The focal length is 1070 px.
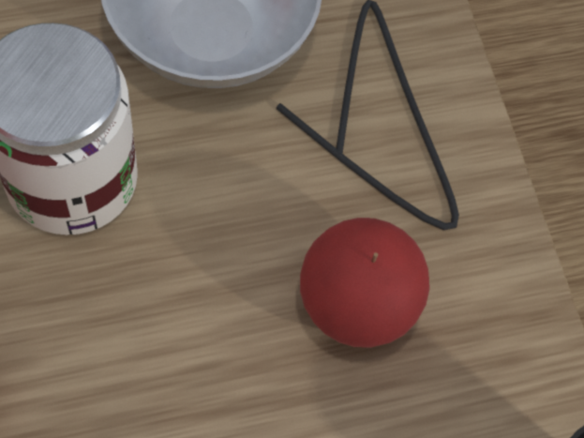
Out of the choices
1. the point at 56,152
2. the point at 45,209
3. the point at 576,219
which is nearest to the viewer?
the point at 56,152

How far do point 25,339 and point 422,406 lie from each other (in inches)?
10.17

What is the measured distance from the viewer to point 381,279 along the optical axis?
2.101 feet

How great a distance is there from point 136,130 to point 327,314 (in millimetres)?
204

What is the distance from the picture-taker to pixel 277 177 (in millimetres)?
745

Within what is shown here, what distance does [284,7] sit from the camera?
782 millimetres

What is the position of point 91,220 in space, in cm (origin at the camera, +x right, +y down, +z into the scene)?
(-13.1, 0.1, 69.8)

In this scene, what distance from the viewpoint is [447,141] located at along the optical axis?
767mm

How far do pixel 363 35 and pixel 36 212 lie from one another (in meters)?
0.279

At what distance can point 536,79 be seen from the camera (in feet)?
5.517

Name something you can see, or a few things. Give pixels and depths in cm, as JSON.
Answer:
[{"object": "jar", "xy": [58, 127], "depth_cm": 60.3}]

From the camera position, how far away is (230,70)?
76.9 centimetres

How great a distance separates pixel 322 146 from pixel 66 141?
0.213 m

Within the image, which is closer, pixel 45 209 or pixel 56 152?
pixel 56 152

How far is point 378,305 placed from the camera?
0.640 meters

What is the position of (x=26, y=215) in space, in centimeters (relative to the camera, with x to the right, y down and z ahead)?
(-17.3, -0.2, 69.7)

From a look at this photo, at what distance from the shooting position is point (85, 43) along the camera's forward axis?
626mm

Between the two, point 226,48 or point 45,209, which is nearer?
point 45,209
